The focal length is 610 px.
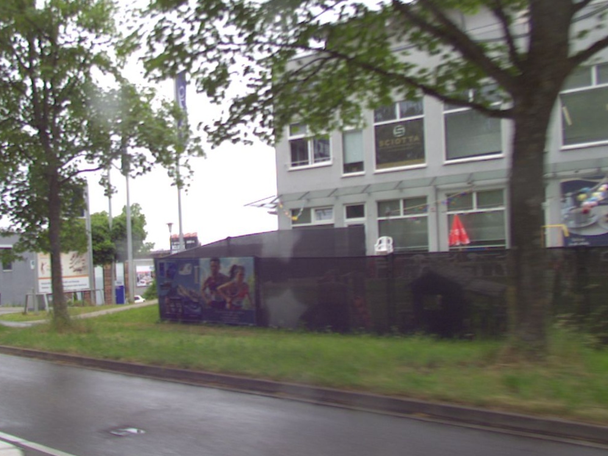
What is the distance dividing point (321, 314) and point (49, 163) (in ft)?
23.5

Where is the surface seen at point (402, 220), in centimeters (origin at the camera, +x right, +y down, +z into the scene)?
(360, -22, 2421)

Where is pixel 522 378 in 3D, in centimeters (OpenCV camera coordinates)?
(228, 157, 697)

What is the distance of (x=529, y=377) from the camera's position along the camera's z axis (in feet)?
23.0

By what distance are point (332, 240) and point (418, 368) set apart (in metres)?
16.3

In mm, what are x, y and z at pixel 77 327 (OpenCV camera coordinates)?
(-5012, 2137, 12829)

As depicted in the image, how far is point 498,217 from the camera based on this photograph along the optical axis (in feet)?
75.1

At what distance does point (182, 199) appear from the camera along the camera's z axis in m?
22.7

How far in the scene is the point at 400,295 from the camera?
13.5m

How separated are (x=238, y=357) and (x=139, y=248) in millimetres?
18975

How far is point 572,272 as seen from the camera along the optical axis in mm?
12028

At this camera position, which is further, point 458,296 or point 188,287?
point 188,287

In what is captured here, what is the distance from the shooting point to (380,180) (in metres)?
24.3

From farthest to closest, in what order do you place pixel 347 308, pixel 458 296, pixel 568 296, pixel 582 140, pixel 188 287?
pixel 582 140 > pixel 188 287 > pixel 347 308 > pixel 458 296 > pixel 568 296

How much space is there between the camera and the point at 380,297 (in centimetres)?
1369

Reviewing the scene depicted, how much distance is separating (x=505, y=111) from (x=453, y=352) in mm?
3009

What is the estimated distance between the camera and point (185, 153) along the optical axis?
1377 centimetres

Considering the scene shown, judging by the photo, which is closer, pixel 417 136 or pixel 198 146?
pixel 198 146

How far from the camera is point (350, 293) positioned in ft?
46.2

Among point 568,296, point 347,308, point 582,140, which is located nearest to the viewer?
point 568,296

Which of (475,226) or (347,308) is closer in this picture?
(347,308)

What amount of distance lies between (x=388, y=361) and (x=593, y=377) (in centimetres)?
218

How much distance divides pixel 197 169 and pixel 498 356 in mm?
8161
